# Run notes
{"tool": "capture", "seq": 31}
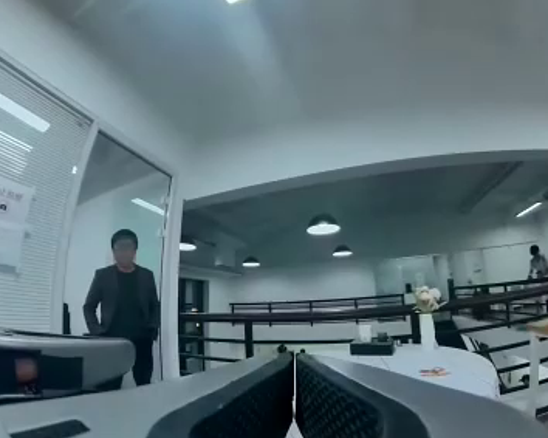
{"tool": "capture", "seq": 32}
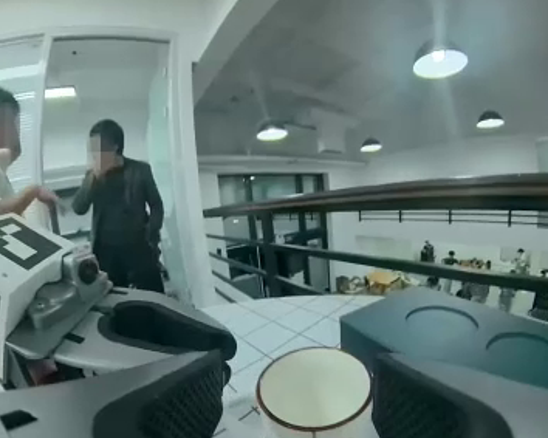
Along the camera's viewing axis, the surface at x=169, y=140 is 1.60 meters out.
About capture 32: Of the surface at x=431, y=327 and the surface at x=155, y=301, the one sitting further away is the surface at x=431, y=327.
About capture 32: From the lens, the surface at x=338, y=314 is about 0.38 meters away.
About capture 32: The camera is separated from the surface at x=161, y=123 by 1.62 meters.
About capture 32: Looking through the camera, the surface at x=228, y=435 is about 0.17 meters away.
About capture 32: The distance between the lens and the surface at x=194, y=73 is 1.78 meters.
